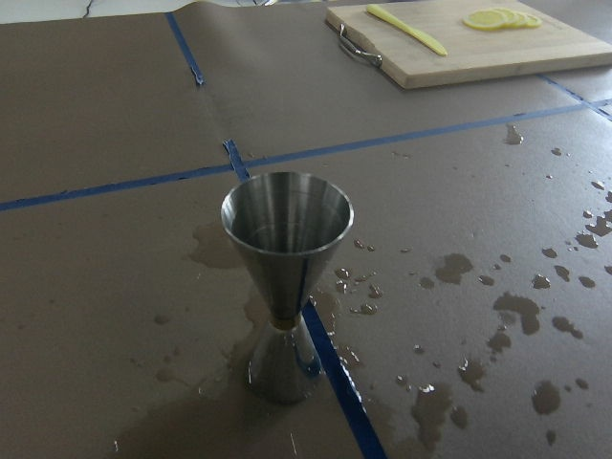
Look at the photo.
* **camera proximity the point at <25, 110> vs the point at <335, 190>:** point at <335, 190>
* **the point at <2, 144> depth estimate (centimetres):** 37.9
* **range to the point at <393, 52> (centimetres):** 52.9
